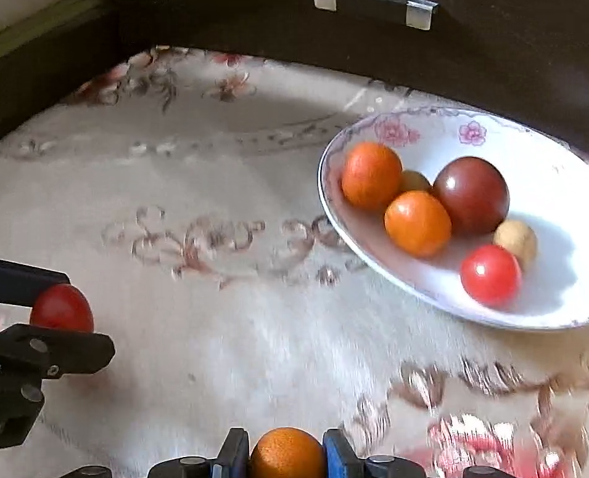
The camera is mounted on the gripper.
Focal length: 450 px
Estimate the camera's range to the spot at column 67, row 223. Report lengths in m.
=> 0.26 metres.
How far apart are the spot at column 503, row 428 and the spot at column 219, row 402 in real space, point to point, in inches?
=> 5 inches.
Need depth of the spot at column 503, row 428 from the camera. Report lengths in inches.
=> 7 inches.
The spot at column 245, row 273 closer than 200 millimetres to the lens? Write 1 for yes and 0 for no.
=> 0
